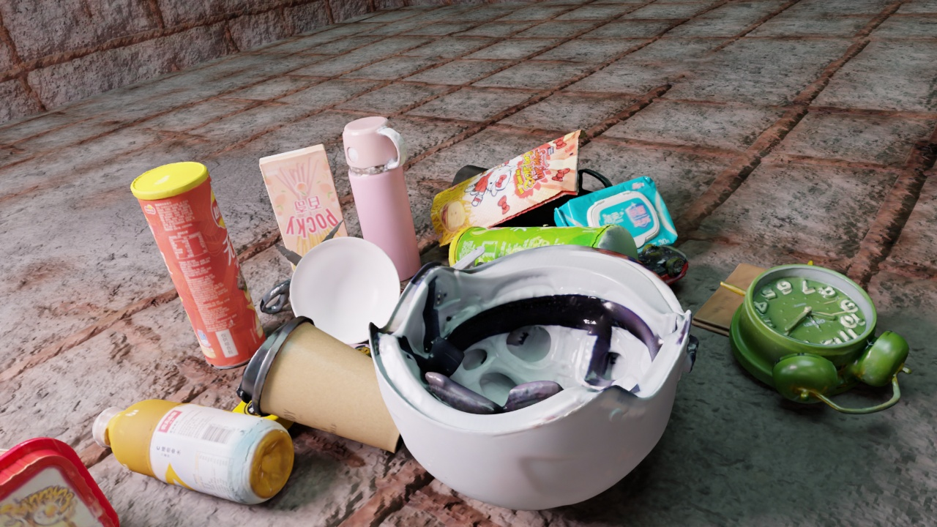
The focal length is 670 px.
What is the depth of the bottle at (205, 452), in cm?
57.5
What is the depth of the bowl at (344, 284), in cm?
75.2
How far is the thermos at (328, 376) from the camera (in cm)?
57.9
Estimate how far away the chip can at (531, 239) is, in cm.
71.9
